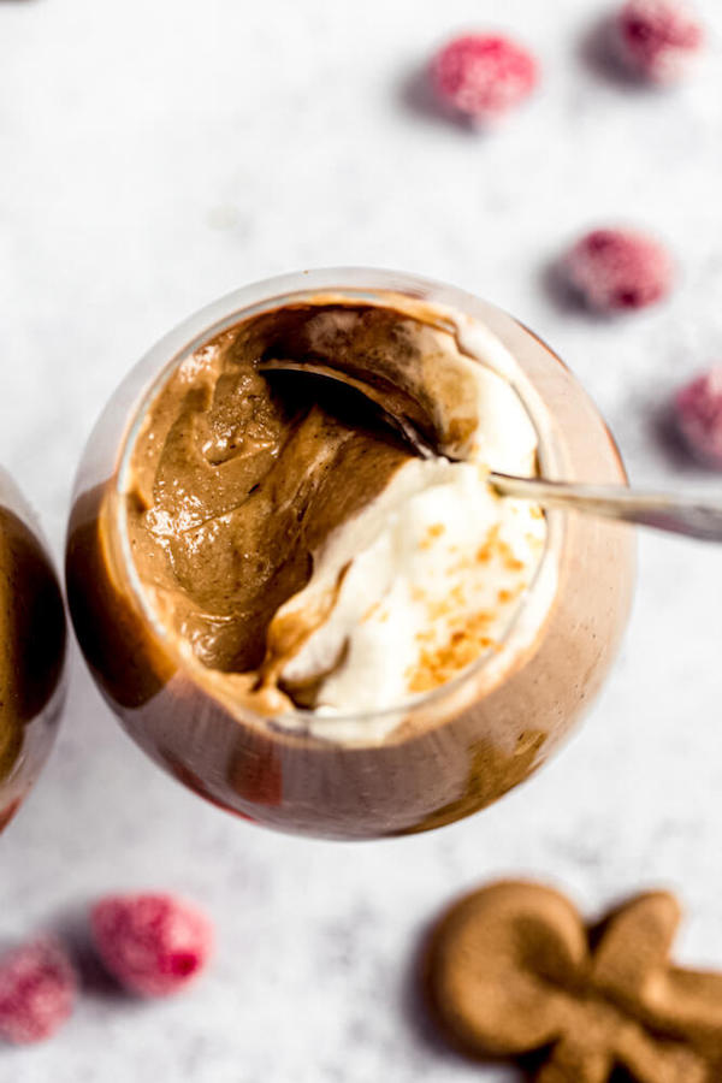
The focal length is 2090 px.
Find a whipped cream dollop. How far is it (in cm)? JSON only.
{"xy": [421, 570], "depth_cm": 27.9}
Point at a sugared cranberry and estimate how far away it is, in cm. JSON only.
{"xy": [152, 941], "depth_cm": 37.1}
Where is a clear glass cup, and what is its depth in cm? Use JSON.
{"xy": [442, 721], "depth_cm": 27.8}
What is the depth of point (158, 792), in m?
0.384
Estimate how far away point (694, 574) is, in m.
0.392
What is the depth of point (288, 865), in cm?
38.4
